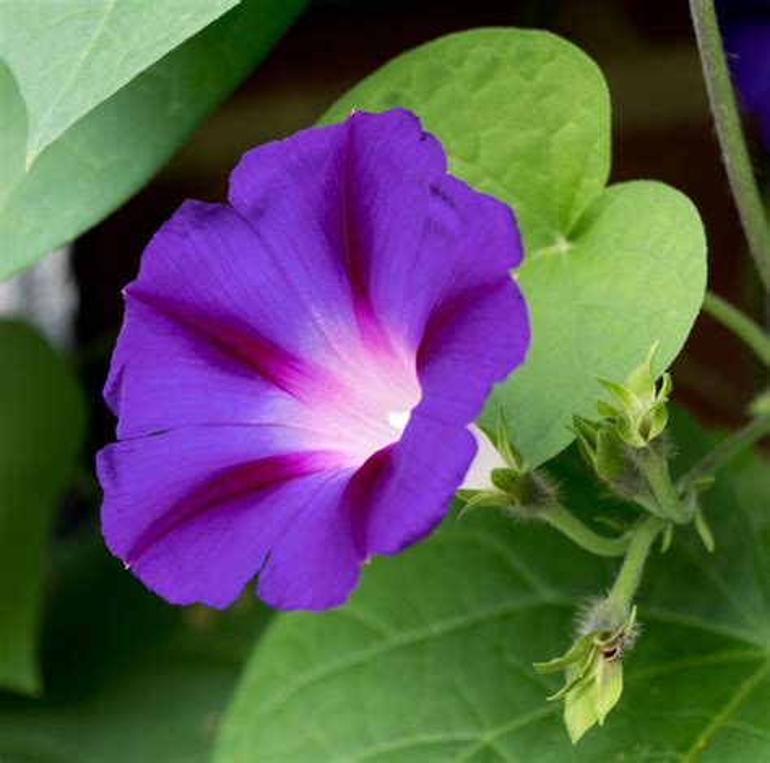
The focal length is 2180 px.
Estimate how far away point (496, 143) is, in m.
0.291
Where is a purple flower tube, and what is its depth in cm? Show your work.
Position in the image: (307, 367)
Opposite edges: (171, 601), (434, 138)
Size in pixels = √((434 - 171)² + (601 - 138)²) = 532 px
Actual size ≈ 6.3 cm
Distance from the camera = focal length × actual size / size in pixels = 2180 × 6.3 / 532 = 25.8 cm
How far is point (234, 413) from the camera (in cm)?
26.8
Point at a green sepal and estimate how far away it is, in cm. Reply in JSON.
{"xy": [509, 447], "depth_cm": 25.9}
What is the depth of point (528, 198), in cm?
29.2
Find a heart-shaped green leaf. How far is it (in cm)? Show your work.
Position in the image: (561, 215)
Opposite edges: (470, 33), (626, 374)
Size in pixels = √((626 - 470)² + (374 - 33)²) = 375 px
Actual size ≈ 4.9 cm
Distance from the camera = focal length × actual size / size in pixels = 2180 × 4.9 / 375 = 28.5 cm
